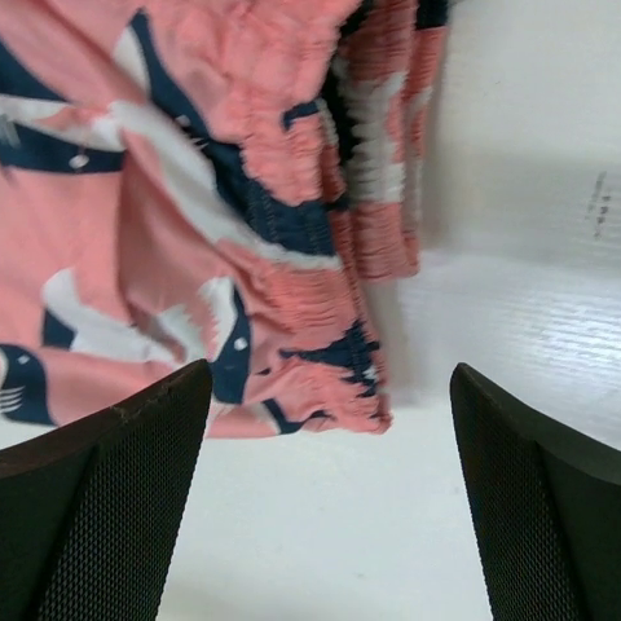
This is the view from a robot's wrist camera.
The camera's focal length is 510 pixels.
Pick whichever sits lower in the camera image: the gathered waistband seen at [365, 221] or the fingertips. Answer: the fingertips
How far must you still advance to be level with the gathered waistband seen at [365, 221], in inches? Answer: 1.9
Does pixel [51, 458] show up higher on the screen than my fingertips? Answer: no
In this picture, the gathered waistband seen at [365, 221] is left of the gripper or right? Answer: right
